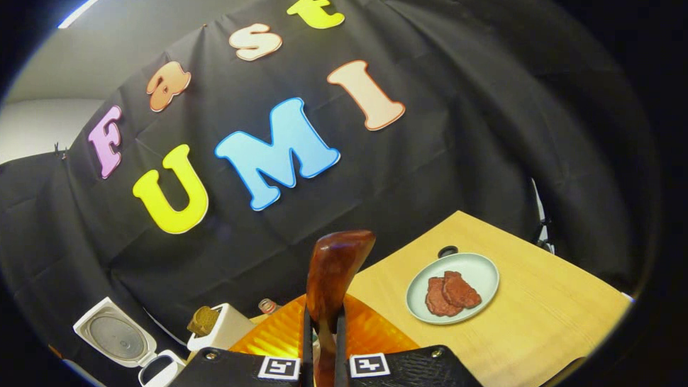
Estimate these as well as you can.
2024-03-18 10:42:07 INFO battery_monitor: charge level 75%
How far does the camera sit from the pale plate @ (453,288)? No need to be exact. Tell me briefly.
It's roughly 386 millimetres from the lens.

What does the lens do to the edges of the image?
Fisheye distortion with dark, rounded corners.

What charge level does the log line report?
The log line reports a charge level of 75%.

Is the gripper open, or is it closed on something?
The gripper is closed around a glossy brown object.

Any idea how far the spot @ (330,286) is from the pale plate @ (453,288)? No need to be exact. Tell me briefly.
Estimated: 406 millimetres.

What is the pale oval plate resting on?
The pale plate is resting on a light wooden table.

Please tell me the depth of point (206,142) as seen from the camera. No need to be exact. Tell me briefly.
Its depth is about 685 millimetres.

